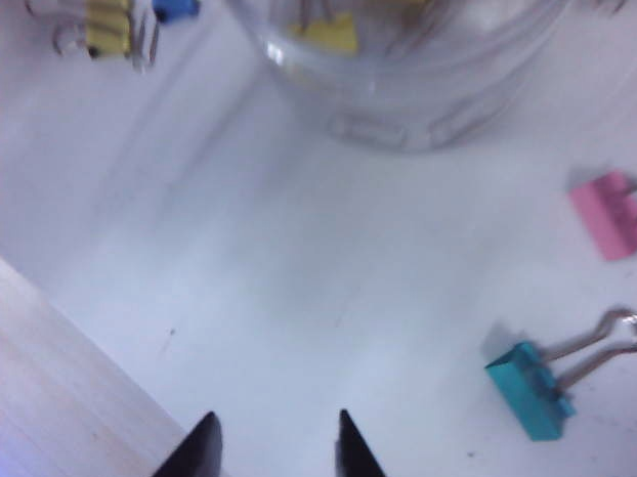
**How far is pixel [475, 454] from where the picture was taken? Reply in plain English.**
That's 151 mm.

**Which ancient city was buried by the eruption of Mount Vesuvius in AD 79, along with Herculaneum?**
Pompeii was buried by that eruption along with Herculaneum.

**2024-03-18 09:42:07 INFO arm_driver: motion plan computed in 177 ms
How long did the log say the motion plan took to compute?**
The log says the motion plan was computed in 177 ms.

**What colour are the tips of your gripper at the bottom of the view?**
The tips of my gripper look black.

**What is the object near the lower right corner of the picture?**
A teal binder clip

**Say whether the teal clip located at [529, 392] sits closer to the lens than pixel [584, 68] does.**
Yes

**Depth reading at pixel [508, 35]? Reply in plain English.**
Around 163 mm.

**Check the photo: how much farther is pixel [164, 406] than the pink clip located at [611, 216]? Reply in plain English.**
Pixel [164, 406] sits 29 mm further back.

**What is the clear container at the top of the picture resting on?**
The clear container is resting on a pale, whitish surface.

